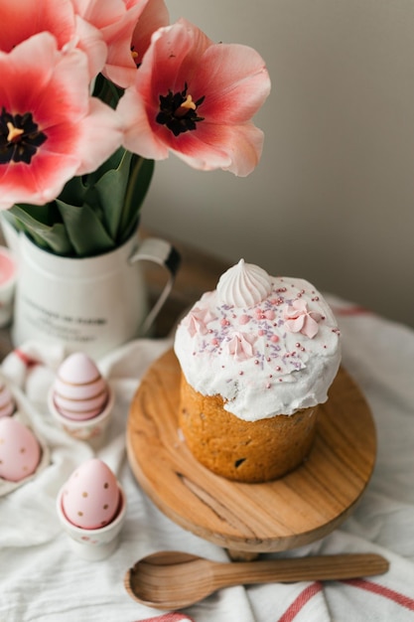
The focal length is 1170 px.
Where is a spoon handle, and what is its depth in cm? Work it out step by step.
Location: (301, 569)
Endpoints: (213, 575), (388, 563)
Apparent size = √((388 − 213)² + (575 − 563)²) = 175 px
Actual size ≈ 13.1 cm
Depth = focal length × actual size ÷ apparent size = 1170 × 13.1 ÷ 175 = 87.6 cm
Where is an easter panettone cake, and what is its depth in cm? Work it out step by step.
Location: (254, 373)
Endpoints: (238, 480), (270, 277)
Apparent size = √((270 − 238)² + (480 − 277)²) = 206 px
Actual size ≈ 14.3 cm
Depth = focal length × actual size ÷ apparent size = 1170 × 14.3 ÷ 206 = 81.2 cm
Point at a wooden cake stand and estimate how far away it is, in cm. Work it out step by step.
Location: (240, 502)
Endpoints: (129, 456), (365, 486)
Apparent size = √((365 − 129)² + (486 − 456)²) = 238 px
Actual size ≈ 17.9 cm
Depth = focal length × actual size ÷ apparent size = 1170 × 17.9 ÷ 238 = 88.0 cm
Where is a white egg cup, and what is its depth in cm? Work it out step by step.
Location: (95, 537)
Endpoints: (69, 537), (121, 528)
Apparent size = √((121 − 69)² + (537 − 528)²) = 53 px
Actual size ≈ 3.9 cm
Depth = focal length × actual size ÷ apparent size = 1170 × 3.9 ÷ 53 = 86.1 cm
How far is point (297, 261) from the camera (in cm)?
108.9
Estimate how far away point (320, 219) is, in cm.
103.2
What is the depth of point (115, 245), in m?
0.933
